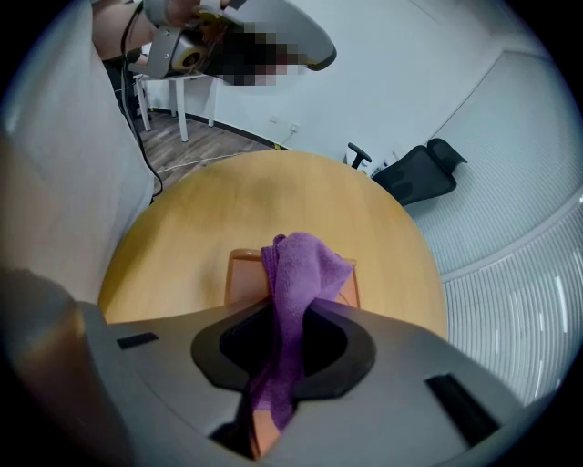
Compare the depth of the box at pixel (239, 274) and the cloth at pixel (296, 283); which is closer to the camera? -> cloth
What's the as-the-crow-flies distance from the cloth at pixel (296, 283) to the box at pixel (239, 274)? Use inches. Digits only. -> 2.3
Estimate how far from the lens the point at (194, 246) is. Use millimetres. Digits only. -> 174
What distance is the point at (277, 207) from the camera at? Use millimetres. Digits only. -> 258
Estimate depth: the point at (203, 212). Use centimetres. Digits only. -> 20.0
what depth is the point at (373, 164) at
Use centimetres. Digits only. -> 143.6
